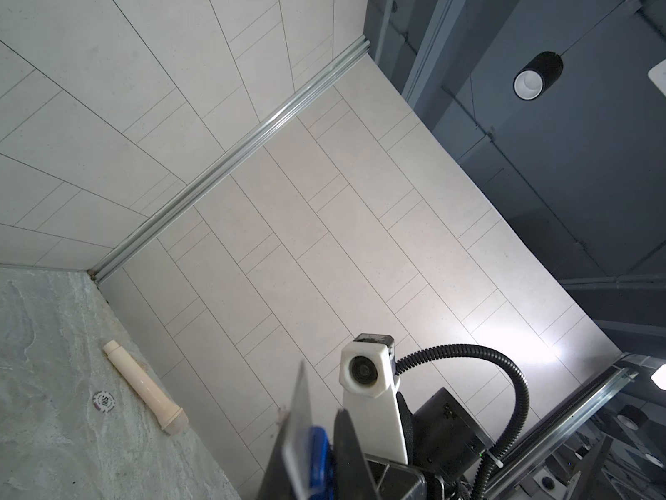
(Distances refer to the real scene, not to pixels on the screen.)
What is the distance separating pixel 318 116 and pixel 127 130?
0.47m

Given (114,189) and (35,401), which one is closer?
(35,401)

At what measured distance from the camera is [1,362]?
0.38m

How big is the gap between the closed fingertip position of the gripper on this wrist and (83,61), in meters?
0.54

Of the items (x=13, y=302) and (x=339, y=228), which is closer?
(x=13, y=302)

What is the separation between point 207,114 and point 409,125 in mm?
518

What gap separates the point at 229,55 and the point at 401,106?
46.6 cm

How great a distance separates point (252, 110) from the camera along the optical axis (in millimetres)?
691

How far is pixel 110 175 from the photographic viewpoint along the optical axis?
21.50 inches

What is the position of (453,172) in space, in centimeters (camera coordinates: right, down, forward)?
(32.2, -19.0, 78.0)

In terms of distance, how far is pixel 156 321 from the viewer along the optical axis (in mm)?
728

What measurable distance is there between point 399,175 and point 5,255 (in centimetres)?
88.1

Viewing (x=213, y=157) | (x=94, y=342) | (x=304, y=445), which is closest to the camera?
(x=304, y=445)

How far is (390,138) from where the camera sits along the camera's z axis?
78.8 centimetres

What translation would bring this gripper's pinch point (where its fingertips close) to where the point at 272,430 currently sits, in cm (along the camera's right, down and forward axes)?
(-15.3, 38.9, 61.1)

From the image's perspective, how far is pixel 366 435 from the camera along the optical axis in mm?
207

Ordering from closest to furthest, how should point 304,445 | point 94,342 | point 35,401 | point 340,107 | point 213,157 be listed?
point 304,445 → point 35,401 → point 94,342 → point 213,157 → point 340,107

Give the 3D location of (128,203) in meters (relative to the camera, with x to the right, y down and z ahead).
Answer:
(-0.484, -0.102, 0.635)

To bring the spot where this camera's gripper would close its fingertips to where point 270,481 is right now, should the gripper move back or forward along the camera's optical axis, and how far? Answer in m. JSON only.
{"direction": "back", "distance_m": 0.030}

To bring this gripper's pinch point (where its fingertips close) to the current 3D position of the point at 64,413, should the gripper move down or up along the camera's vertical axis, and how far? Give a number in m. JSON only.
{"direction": "down", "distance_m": 0.190}

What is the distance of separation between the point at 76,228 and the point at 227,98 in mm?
425

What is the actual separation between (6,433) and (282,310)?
0.51 meters

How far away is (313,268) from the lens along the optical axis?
2.457ft

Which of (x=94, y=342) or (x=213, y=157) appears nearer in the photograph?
(x=94, y=342)

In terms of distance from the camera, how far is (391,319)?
736 millimetres

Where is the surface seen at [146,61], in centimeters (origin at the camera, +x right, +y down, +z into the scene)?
(-29.5, -27.8, 43.8)

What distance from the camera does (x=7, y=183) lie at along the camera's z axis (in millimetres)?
421
